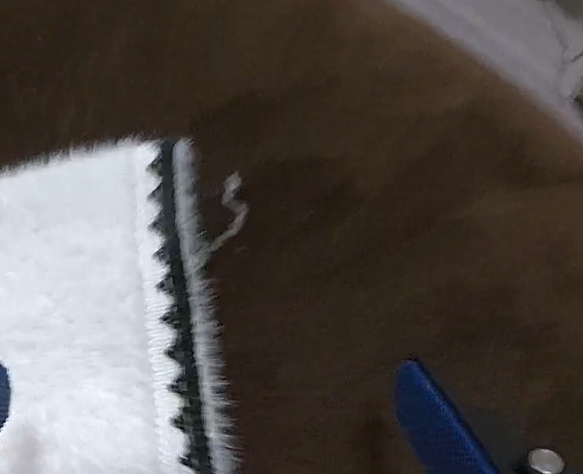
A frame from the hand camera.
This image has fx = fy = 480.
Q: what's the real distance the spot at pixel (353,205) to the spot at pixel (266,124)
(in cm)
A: About 4.4cm
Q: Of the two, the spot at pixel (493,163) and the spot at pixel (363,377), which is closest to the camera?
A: The spot at pixel (363,377)
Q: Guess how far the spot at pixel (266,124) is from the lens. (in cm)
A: About 17.3cm
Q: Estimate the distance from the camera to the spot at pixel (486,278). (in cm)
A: About 15.1cm
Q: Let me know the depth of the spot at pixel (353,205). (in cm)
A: About 16.1cm
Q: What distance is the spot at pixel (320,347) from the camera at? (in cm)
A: About 14.5cm
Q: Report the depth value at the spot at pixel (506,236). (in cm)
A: About 15.7cm
